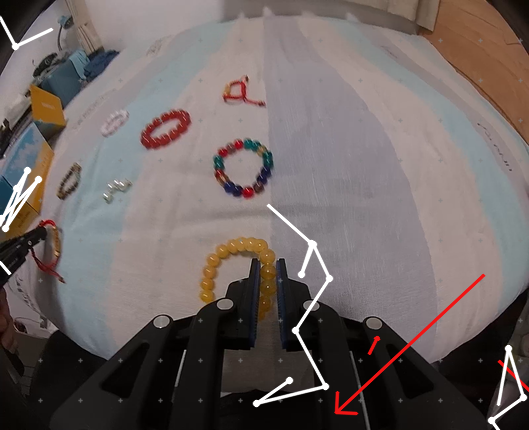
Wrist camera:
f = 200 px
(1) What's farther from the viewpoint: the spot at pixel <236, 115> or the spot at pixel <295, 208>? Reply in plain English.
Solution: Ranking the spot at pixel <236, 115> and the spot at pixel <295, 208> by depth, the farther comes out as the spot at pixel <236, 115>.
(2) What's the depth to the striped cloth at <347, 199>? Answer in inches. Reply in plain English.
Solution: From the lens, the striped cloth at <347, 199> is about 6.8 in away.
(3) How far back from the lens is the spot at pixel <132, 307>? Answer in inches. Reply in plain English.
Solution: The spot at pixel <132, 307> has a depth from the camera of 5.2 in.
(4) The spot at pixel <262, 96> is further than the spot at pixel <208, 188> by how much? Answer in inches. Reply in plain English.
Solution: Along the viewing axis, the spot at pixel <262, 96> lies beyond the spot at pixel <208, 188> by 2.9 in.
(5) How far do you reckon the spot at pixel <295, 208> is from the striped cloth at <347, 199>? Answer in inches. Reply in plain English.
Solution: Going straight from the spot at pixel <295, 208> to the striped cloth at <347, 199> covers 1.9 in.
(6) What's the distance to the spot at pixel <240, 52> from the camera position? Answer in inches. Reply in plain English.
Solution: From the viewpoint of this photo, the spot at pixel <240, 52> is 16.3 in away.
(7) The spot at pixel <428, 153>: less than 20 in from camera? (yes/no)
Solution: yes
